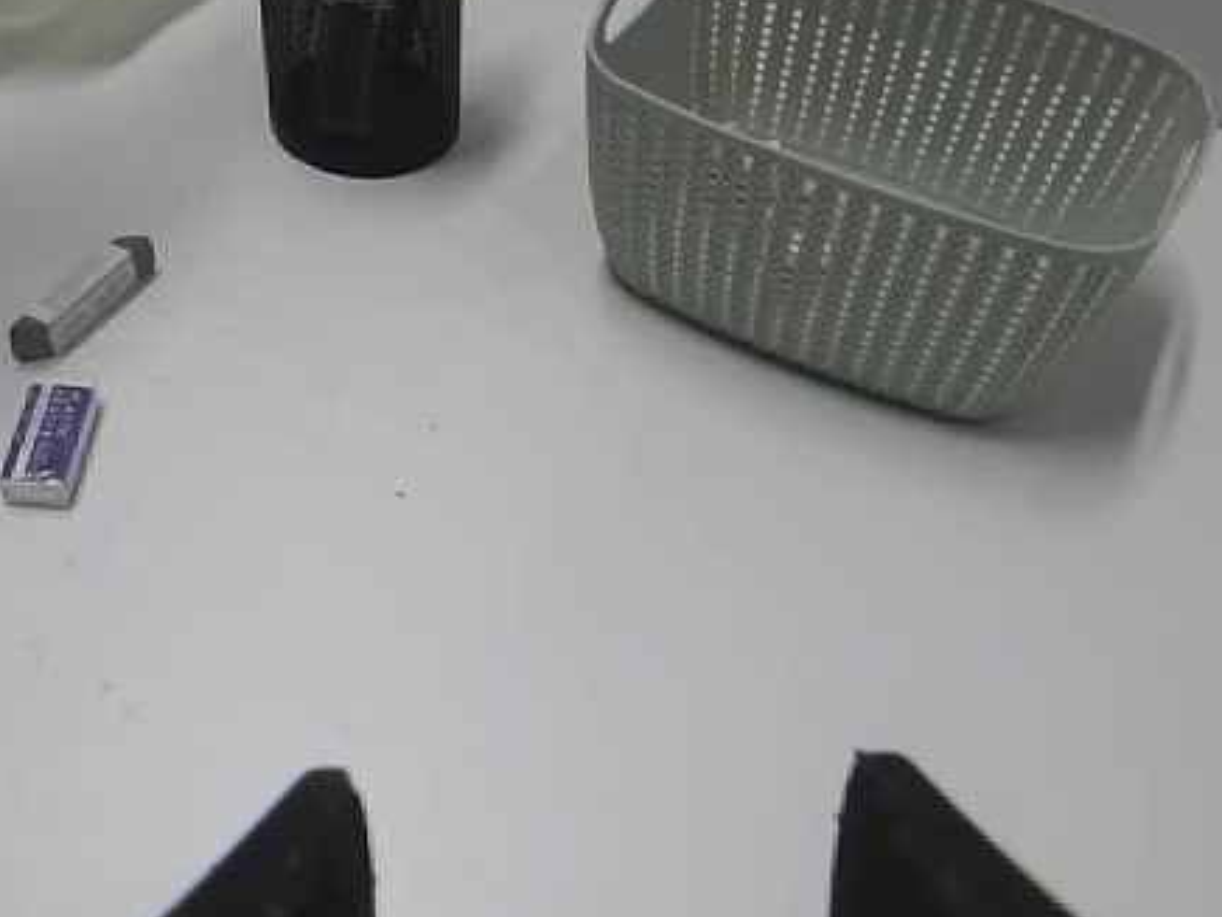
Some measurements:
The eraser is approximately 0.9 in in width.
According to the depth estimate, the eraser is 17.1 in from the camera.
